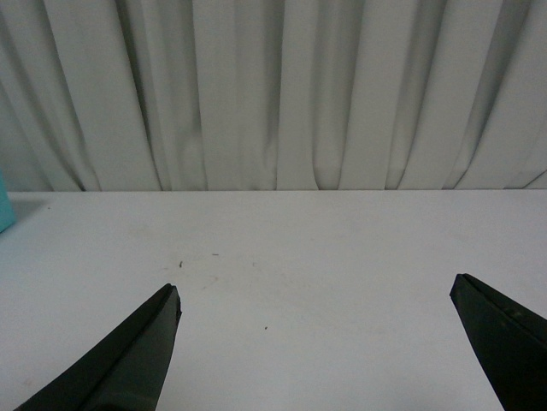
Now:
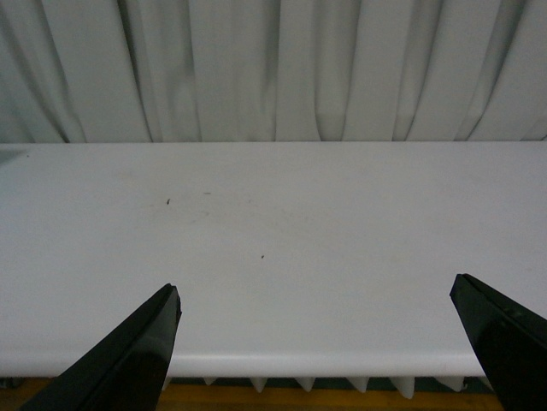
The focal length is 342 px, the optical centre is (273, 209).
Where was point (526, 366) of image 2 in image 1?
on the gripper
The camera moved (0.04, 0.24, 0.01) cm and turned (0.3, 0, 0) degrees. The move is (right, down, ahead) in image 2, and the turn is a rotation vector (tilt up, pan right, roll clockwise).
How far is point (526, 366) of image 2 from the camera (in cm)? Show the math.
In image 1: it moves with the camera, so can't triangulate
Estimated depth ≈ 7.3 cm
